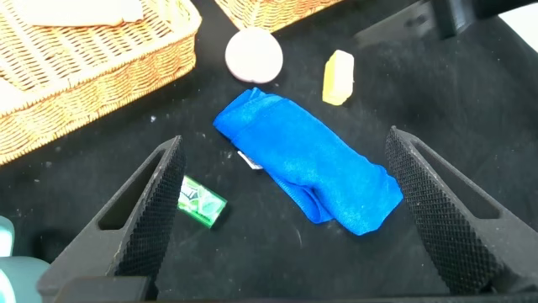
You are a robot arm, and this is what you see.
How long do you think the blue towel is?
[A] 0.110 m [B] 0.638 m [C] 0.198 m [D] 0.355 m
C
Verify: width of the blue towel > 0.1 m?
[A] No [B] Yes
A
